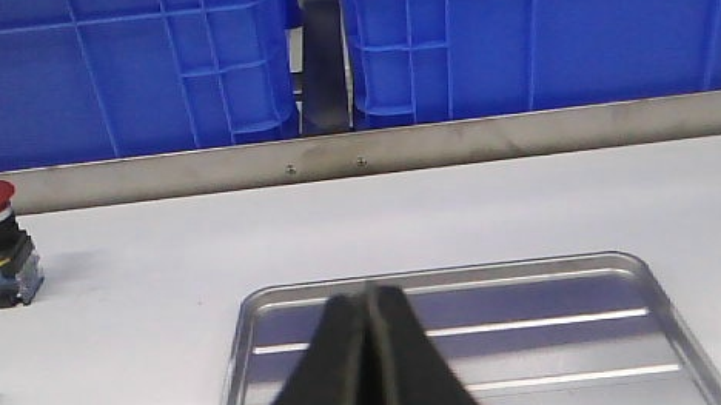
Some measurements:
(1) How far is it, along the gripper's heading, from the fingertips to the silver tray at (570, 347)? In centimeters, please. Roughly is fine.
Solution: ~24 centimetres
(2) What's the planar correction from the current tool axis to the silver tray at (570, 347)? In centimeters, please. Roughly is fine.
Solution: 11 centimetres to the right and 17 centimetres down
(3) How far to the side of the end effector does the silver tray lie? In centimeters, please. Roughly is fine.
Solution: 11 centimetres to the right
